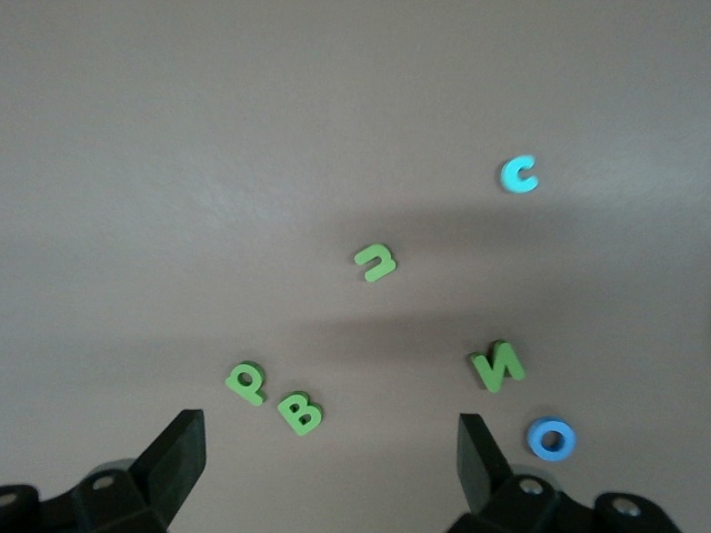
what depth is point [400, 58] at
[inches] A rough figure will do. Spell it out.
twelve inches
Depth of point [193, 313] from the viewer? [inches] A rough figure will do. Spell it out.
thirteen inches
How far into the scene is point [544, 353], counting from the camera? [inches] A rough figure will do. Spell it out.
thirteen inches
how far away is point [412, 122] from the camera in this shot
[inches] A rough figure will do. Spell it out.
twelve inches
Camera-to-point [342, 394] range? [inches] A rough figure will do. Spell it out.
thirteen inches
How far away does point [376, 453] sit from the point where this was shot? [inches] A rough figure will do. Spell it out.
thirteen inches
